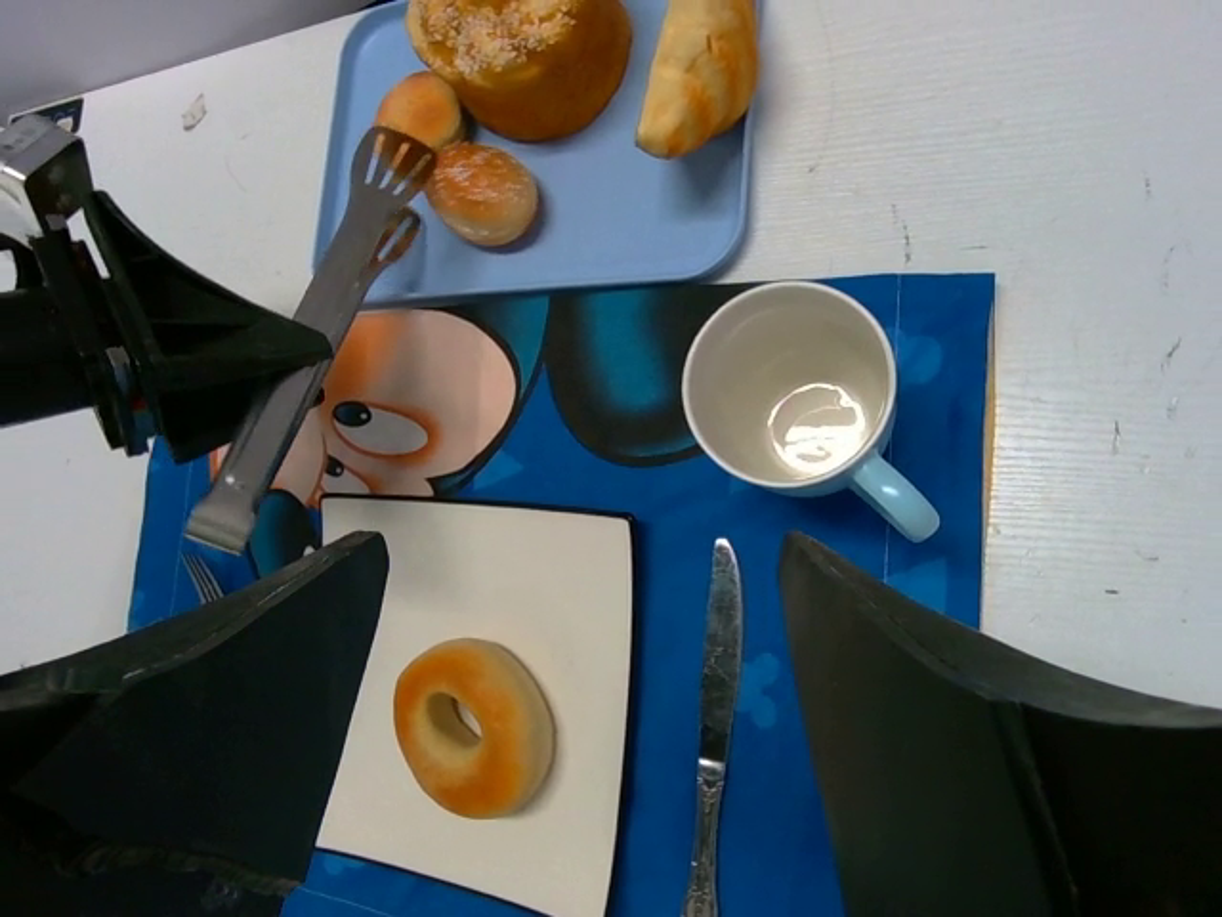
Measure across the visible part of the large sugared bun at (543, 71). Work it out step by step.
Physical size ≈ 11.2 cm
Edges: (434, 71), (623, 71)
Size in the image = 623 − 434 = 189 px
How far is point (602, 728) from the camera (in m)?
0.393
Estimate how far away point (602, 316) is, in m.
0.436
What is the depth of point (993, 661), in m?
0.084
